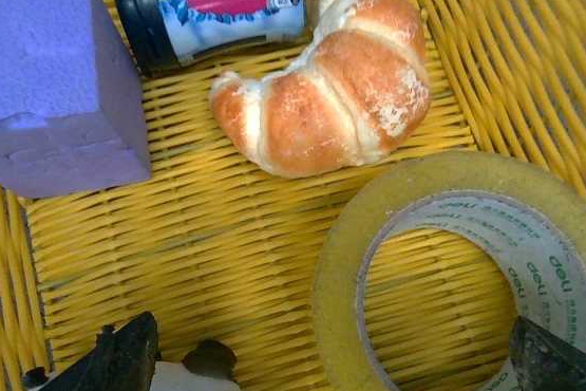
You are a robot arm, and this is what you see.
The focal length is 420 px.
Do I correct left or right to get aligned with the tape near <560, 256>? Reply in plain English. Relative to the gripper, the tape near <560, 256> is on the right.
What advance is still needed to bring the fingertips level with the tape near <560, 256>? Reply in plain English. The fingertips would draw level with the tape near <560, 256> after a forward move of 4.9 cm.
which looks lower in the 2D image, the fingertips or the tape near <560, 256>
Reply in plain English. In the 2D image, the fingertips appear lower than the tape near <560, 256>.
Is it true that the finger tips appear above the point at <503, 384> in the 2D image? Yes.
